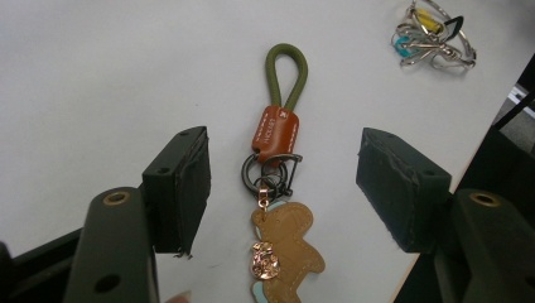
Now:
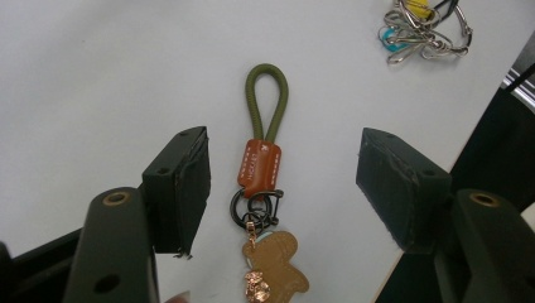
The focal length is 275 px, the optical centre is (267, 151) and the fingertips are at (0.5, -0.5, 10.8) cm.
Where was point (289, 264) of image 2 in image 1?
[303, 240]
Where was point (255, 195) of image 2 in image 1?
[270, 158]
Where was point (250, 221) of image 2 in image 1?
[262, 188]
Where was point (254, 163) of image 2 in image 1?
[272, 128]
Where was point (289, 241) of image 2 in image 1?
[304, 214]
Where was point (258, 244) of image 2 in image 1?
[269, 213]
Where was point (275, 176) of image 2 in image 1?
[292, 144]
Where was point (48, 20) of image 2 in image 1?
out of view
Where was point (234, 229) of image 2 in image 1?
[243, 196]
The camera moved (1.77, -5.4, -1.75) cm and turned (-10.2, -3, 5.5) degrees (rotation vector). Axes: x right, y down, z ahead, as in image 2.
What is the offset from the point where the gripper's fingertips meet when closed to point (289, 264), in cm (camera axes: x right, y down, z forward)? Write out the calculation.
Same point in image 1: (303, 240)
Lens distortion: small
With the camera's turn undone = (303, 240) rotated by (10.2, 3, -5.5) degrees = (322, 185)
Parallax in y = 185 - 264 = -79 px
Pixels from centre = 185 - 151 = 34 px
Depth = (focal length * move down - pixels from centre * move ahead) / parallax = (275 * (-5.4) - 34 * (-1.75)) / (-79) = (-1485 - (-59.5)) / (-79) = -1425.5 / (-79) = 18.0 cm
Right of the camera = (x - centre x) * depth / focal length = (289 - 267) * 18.0 / 275 = 1.4 cm
Down from the camera = (y - centre y) * depth / focal length = (264 - 151) * 18.0 / 275 = 7.4 cm
From the fingertips = (right, down, depth) - fingertips = (1.4, 7.4, 18.0) - (0.5, -0.5, 10.8) = (0.9, 7.9, 7.2) cm
Between the fingers? no
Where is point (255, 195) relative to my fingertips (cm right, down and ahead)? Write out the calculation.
Same point in image 1: (270, 158)
Lens distortion: small
With the camera's turn undone = (270, 158) rotated by (10.2, 3, -5.5) degrees = (283, 108)
Parallax in y = 108 - 195 = -87 px
Pixels from centre = 108 - 151 = -43 px
Depth = (focal length * move down - pixels from centre * move ahead) / parallax = (275 * (-5.4) - (-43) * (-1.75)) / (-87) = (-1485 - 75.25) / (-87) = -1560.25 / (-87) = 17.9 cm
Right of the camera = (x - centre x) * depth / focal length = (255 - 267) * 17.9 / 275 = -0.8 cm
Down from the camera = (y - centre y) * depth / focal length = (195 - 151) * 17.9 / 275 = 2.9 cm
From the fingertips = (right, down, depth) - fingertips = (-0.8, 2.9, 17.9) - (0.5, -0.5, 10.8) = (-1.3, 3.4, 7.1) cm
Between the fingers? no
